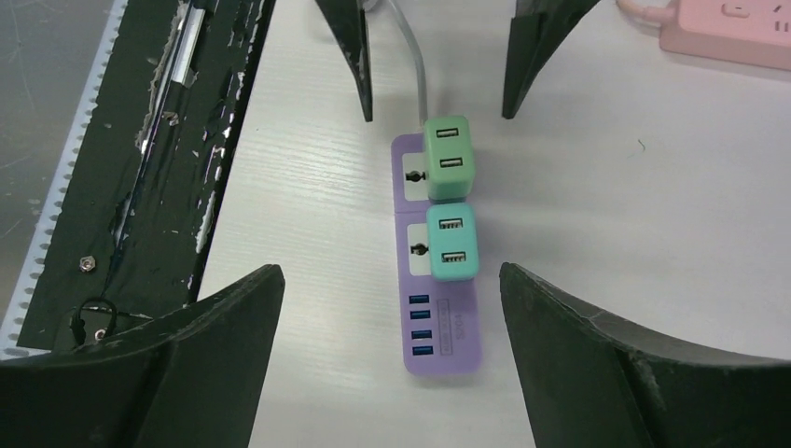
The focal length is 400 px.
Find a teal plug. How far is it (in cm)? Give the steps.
Pixel: (449, 217)
Edges: (449, 204), (456, 280)
Size in pixels = √((456 − 449)² + (280 − 204)²) = 76 px
Physical size ≈ 4.1 cm
Depth = focal length × physical size / size in pixels = 400 × 4.1 / 76 = 21.6 cm
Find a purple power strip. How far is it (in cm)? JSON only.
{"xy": [443, 350], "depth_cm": 24.7}
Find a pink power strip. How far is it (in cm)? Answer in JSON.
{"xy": [737, 32], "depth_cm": 29.0}
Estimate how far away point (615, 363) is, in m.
0.072
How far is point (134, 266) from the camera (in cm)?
29.2
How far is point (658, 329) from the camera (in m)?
0.275
